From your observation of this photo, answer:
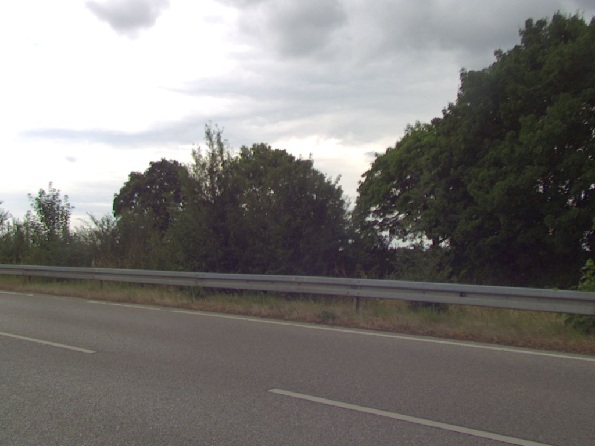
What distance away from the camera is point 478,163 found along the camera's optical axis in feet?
72.1

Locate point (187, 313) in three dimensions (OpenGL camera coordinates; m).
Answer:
(-2.24, -1.79, -11.56)

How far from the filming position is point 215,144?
16.0 metres

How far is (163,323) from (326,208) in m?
5.25

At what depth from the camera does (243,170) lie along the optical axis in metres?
16.3

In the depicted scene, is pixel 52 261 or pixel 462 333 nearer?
pixel 462 333

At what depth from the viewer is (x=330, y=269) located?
14055mm

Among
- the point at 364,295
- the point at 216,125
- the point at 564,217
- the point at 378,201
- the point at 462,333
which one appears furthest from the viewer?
the point at 378,201

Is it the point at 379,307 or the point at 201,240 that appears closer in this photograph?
the point at 379,307

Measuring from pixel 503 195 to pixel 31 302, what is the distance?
1504 cm

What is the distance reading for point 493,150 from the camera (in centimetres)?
2164

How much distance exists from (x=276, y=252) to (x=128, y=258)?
248 inches

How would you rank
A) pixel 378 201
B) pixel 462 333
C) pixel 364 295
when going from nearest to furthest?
1. pixel 462 333
2. pixel 364 295
3. pixel 378 201

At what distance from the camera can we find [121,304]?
13389mm

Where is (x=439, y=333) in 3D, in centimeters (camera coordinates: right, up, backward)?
(209, -160, -881)

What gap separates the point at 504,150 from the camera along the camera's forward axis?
67.4ft

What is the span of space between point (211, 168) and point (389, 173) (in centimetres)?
2094

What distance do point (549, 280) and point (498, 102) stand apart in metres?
6.64

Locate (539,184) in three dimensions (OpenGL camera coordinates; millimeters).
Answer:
(7948, 1240, -19933)

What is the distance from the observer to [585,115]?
19248 mm

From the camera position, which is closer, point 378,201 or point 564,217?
point 564,217

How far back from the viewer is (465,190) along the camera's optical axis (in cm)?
2439

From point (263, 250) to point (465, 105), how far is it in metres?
12.6
